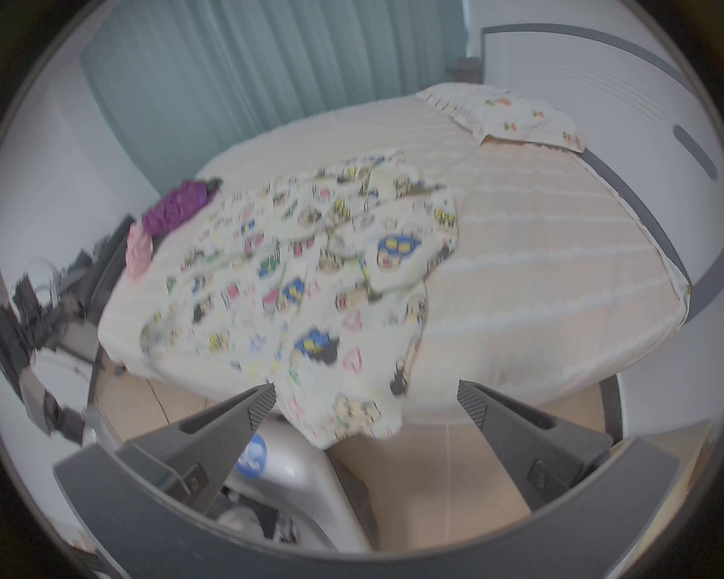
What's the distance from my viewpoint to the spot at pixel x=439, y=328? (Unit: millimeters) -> about 196 millimeters
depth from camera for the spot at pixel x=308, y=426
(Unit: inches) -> about 7.1 inches
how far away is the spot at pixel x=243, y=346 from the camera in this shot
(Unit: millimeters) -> about 227 millimeters
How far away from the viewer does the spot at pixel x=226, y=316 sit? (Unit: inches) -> about 10.2 inches
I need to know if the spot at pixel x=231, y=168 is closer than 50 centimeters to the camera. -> no
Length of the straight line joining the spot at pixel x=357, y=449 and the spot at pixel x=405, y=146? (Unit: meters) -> about 0.843 meters
